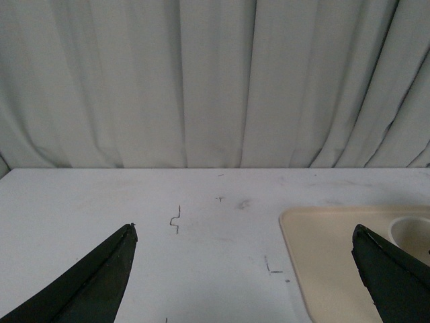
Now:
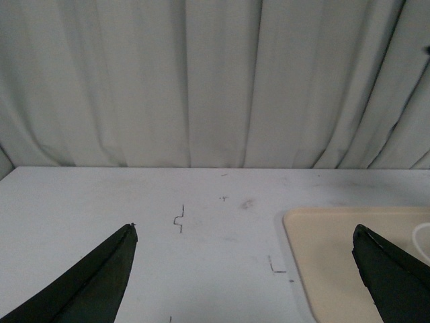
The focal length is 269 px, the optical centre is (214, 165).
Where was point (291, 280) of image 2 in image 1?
[287, 280]
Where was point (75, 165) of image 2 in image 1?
[71, 166]
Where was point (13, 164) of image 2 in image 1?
[8, 166]
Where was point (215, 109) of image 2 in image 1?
[211, 109]
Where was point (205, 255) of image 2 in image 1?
[201, 256]
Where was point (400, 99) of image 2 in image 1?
[396, 98]
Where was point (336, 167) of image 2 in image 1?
[332, 166]
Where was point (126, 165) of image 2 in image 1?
[122, 166]
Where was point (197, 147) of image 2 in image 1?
[193, 148]
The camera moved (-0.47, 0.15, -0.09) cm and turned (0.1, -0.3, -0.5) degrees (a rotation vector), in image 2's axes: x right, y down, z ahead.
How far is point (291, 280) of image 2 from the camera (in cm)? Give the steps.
Same point in image 1: (287, 280)
Lens distortion: small
Without the rotation = (287, 280) rotated by (-0.1, 0.3, 0.5) degrees = (288, 281)
Shift in x = 288 - 291 = -3 px, too small to triangulate
Depth by eye ≈ 36.6 cm
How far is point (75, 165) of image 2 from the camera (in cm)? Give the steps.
Same point in image 1: (71, 166)
Lens distortion: small
Without the rotation = (71, 166) rotated by (-0.1, 0.3, 0.5) degrees = (73, 165)
Shift in x = 73 - 75 = -2 px, too small to triangulate
Depth by eye ≈ 61.1 cm
